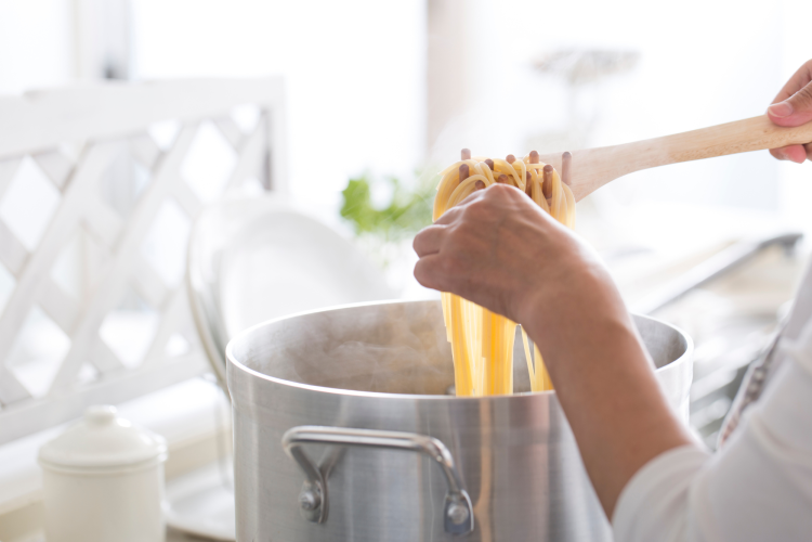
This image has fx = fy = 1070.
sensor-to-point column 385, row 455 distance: 58.2 cm
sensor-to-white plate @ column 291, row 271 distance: 109.1 cm
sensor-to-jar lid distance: 78.8 cm
